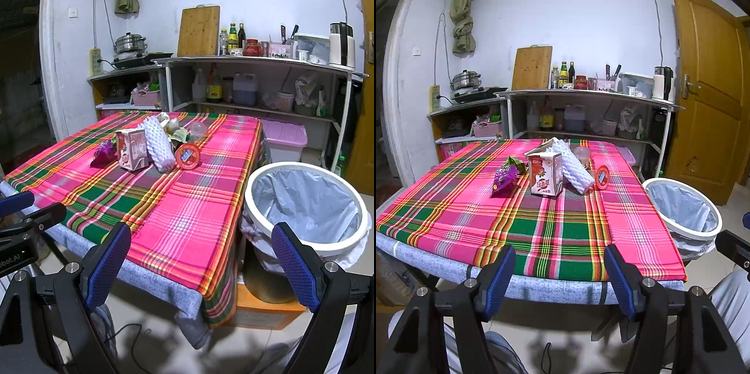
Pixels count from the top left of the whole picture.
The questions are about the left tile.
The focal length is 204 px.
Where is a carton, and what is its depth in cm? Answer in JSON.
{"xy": [132, 148], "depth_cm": 34.2}
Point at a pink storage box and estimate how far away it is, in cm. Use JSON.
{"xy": [287, 142], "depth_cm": 93.2}
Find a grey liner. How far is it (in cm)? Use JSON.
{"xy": [307, 207], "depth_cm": 42.2}
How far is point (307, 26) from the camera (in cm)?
96.0
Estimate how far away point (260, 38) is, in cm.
114.3
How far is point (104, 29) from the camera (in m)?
1.268
